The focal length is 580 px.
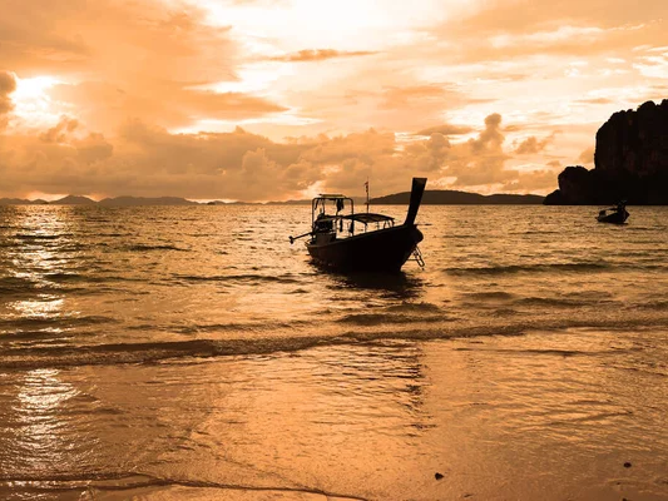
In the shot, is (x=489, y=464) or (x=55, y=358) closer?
(x=489, y=464)

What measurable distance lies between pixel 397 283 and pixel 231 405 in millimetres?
17297

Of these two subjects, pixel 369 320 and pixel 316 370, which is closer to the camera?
pixel 316 370

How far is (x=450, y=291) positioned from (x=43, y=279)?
1681cm

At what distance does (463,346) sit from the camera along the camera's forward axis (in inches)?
463

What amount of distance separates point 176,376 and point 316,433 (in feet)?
12.1

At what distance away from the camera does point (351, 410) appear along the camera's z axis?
7.41 meters

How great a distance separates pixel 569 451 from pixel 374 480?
220 centimetres

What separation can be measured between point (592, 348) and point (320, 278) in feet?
52.4

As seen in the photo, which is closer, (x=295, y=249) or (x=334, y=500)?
(x=334, y=500)

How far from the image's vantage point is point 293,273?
29.0 metres

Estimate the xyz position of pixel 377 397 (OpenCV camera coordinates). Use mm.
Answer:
(604, 2032, 7987)

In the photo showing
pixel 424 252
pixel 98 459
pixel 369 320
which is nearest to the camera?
pixel 98 459

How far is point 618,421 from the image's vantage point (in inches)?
277

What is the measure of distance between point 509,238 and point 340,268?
117ft

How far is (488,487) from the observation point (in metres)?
5.23

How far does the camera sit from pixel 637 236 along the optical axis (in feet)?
192

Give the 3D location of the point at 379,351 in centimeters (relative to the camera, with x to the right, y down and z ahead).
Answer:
(89, 199, 1140)

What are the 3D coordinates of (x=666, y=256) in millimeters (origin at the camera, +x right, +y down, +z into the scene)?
(20728, 357, 36531)

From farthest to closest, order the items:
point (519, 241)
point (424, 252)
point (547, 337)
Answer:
point (519, 241) > point (424, 252) > point (547, 337)

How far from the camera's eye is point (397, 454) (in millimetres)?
5952

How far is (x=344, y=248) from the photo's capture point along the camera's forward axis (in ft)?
87.5

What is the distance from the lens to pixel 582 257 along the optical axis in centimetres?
3655
